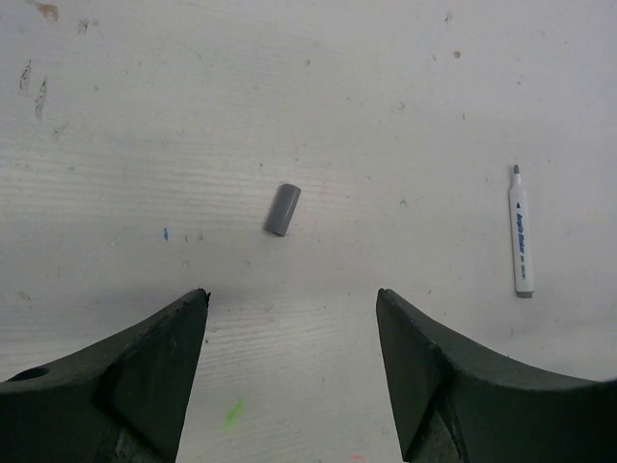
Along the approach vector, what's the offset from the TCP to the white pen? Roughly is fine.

14 centimetres

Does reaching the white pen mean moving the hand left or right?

right

